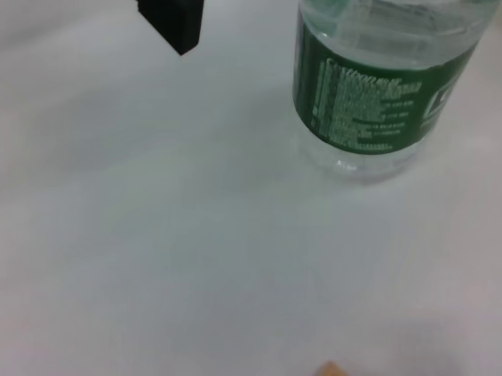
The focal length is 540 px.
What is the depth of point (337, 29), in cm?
15.9
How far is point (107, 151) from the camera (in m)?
0.249
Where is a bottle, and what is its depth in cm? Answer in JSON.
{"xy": [394, 20], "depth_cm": 14.9}
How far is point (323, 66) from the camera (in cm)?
17.3
